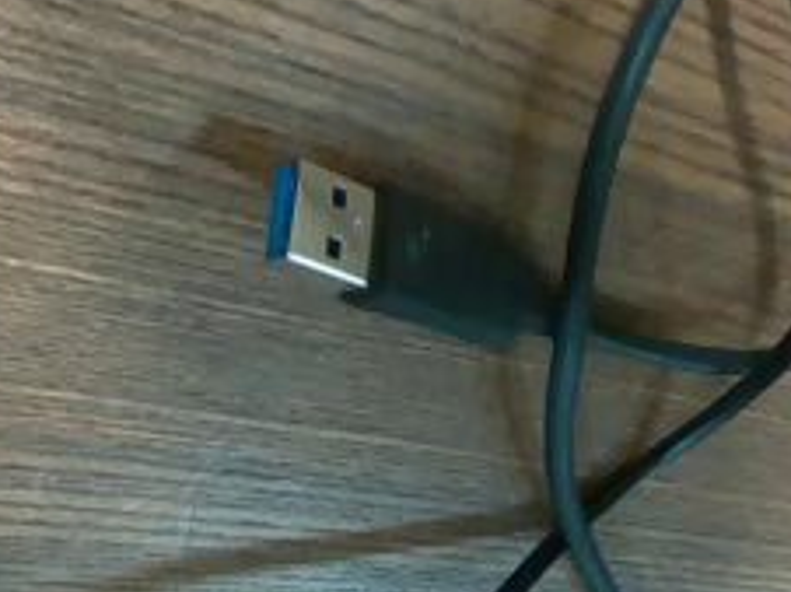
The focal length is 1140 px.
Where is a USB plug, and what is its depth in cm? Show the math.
Position in the image: (435, 271)
Edge pixels: (391, 313), (427, 200)
Apparent span = √((427 − 391)² + (313 − 200)²) = 119 px
True span ≈ 1.5 cm
Depth = focal length × true span / apparent span = 1140 × 1.5 / 119 = 14.4 cm
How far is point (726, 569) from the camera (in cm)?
19.8
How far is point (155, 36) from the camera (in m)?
0.123
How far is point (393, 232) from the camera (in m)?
0.143
